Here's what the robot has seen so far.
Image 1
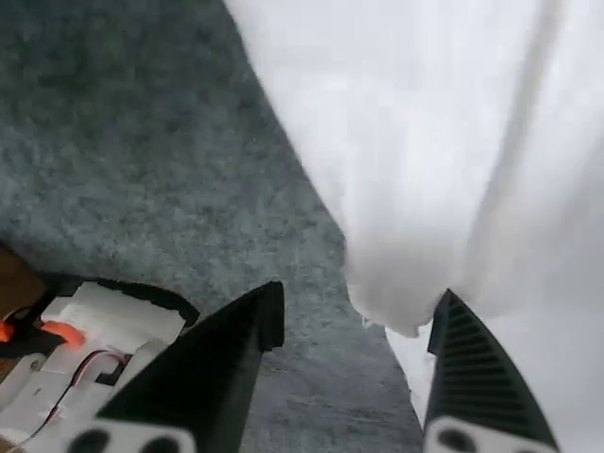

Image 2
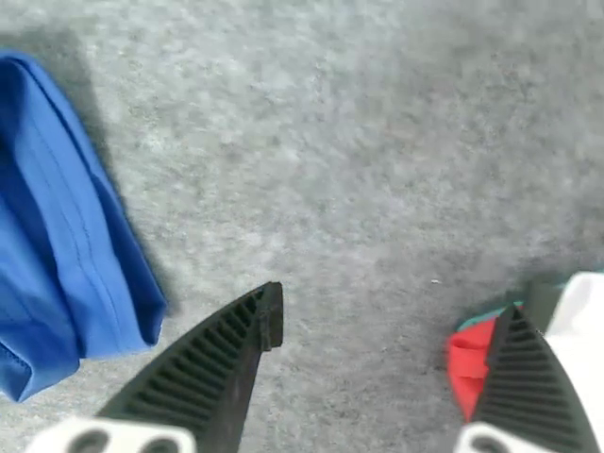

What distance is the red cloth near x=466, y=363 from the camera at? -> Approx. 190 millimetres.
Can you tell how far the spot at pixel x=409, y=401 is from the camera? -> Approx. 215 millimetres.
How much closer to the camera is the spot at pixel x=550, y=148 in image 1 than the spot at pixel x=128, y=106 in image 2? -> 62 millimetres.
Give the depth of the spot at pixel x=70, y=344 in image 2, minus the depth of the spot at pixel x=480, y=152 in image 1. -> 76 millimetres.
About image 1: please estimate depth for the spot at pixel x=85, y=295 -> Approx. 218 millimetres.
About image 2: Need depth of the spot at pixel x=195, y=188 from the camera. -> Approx. 179 millimetres.
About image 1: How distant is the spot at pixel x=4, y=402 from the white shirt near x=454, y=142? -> Approx. 256 millimetres.
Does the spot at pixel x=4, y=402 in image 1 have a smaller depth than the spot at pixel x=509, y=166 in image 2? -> No.
